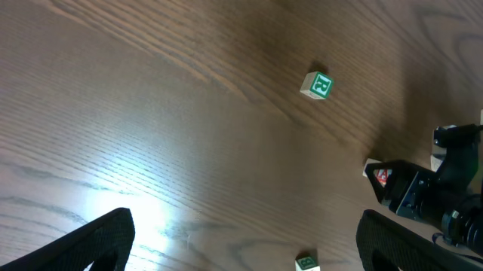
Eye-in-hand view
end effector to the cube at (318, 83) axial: 0.266 metres.
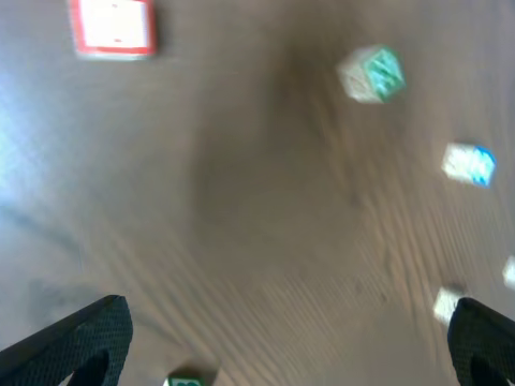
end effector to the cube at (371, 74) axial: 0.197 metres.
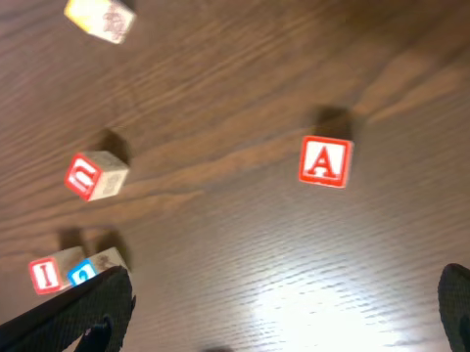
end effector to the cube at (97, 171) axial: 0.155 metres.
